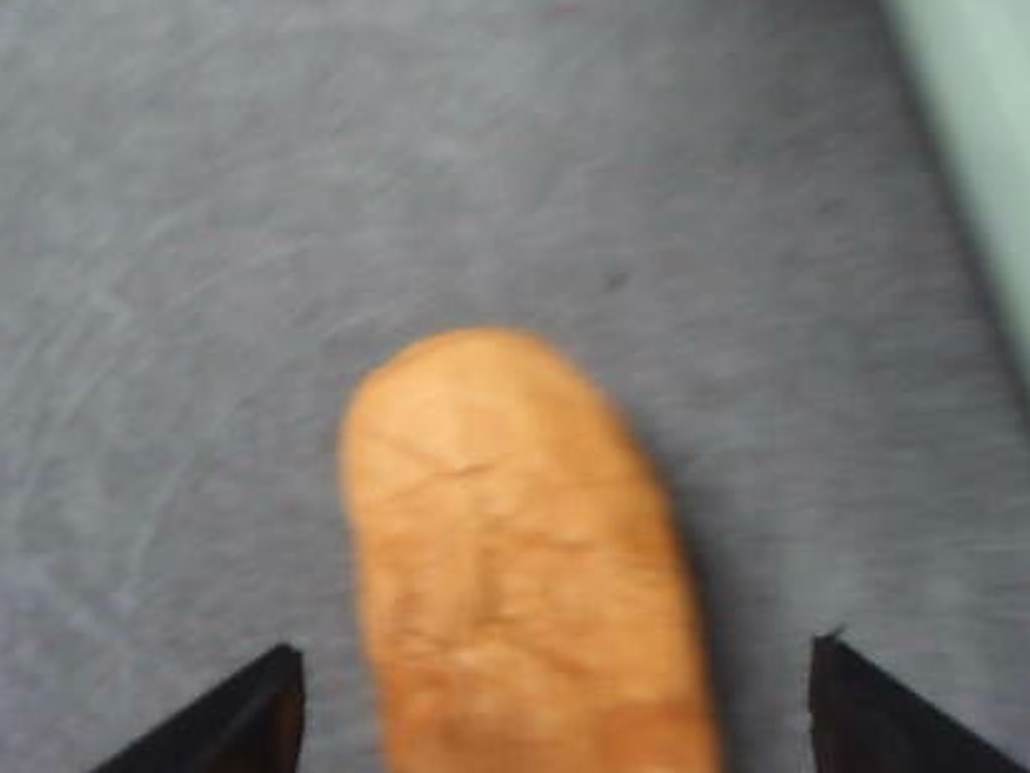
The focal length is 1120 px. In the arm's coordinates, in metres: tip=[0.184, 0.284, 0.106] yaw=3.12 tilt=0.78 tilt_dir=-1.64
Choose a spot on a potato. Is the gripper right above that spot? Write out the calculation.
Potato: pixel (531, 639)
Where the gripper would land: (543, 729)
Gap right in the image: about -0.002 m
Gap up in the image: about 0.013 m
Image right, in the arm's axes = (cos(yaw), sin(yaw)) = (cos(3.12), sin(3.12)) = (-1.000, 0.022)
Image up, in the arm's axes = (-sin(yaw), cos(yaw)) = (-0.022, -1.000)
Move = gap right * image right + gap up * image up = -0.002 * (-1.000, 0.022) + 0.013 * (-0.022, -1.000) = (0.002, -0.013) m
Target = tip + move = (0.184, 0.284) + (0.002, -0.013) = (0.186, 0.271) m
Distance to move = sqrt(0.002^2 + (-0.013)^2) = 0.013 m
Lined up (within 0.02 m)? 0.013 < 0.02, so yes
